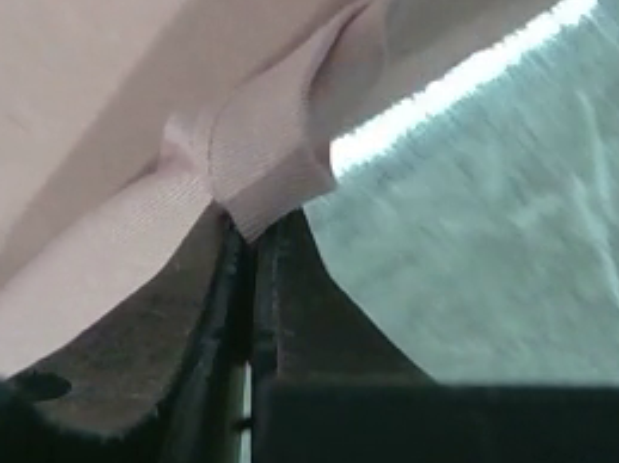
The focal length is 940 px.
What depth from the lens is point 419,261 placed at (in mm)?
241

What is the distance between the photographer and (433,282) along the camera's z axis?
0.244m

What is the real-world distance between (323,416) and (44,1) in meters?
0.212

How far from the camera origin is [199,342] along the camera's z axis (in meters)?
0.089

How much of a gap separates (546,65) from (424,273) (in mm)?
68

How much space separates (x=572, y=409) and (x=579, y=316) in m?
0.209

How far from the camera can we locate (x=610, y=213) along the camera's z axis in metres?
0.214

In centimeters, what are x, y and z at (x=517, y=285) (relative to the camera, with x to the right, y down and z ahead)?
(5.1, 1.3, 23.6)

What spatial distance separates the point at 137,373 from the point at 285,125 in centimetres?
7.1

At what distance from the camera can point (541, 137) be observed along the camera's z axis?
20.7cm

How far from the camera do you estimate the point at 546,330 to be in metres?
0.242

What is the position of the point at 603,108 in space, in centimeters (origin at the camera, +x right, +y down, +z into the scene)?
(6.2, -2.6, 19.8)

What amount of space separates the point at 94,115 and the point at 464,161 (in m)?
0.097

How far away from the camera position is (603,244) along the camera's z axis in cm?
22.0

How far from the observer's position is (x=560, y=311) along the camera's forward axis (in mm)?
236

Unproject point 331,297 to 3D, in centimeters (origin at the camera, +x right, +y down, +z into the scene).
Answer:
(0.2, 0.7, 10.0)

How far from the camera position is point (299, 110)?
0.145 meters
